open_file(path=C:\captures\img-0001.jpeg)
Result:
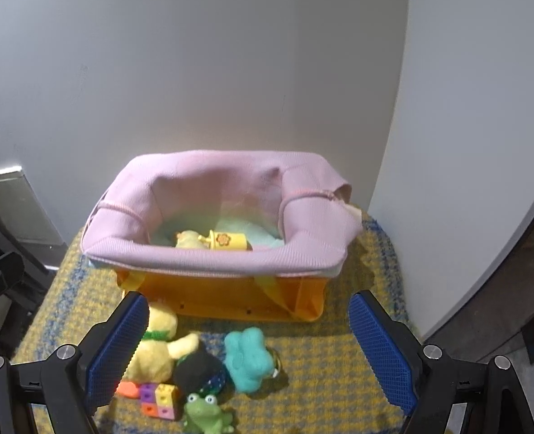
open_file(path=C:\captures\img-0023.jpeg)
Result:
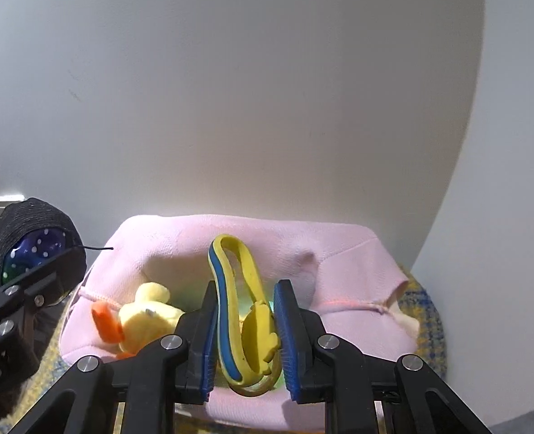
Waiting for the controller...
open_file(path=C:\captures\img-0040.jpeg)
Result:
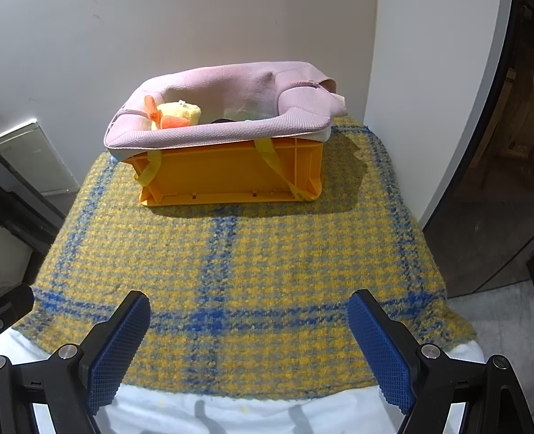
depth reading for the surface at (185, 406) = 238mm
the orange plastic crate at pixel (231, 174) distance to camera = 374mm
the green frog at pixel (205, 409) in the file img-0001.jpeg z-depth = 220mm
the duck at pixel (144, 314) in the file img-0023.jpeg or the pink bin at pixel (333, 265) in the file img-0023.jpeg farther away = the pink bin
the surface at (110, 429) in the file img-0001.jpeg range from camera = 221mm
